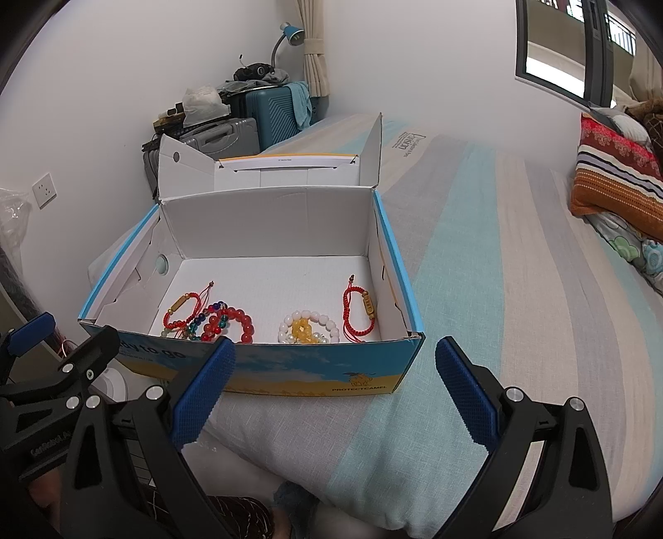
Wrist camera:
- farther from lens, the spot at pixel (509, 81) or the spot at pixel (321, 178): spot at pixel (509, 81)
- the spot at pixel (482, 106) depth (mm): 870
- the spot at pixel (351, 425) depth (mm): 224
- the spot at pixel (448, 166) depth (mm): 785
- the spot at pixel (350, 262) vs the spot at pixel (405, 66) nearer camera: spot at pixel (350, 262)
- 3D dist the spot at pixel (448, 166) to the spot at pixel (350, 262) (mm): 640
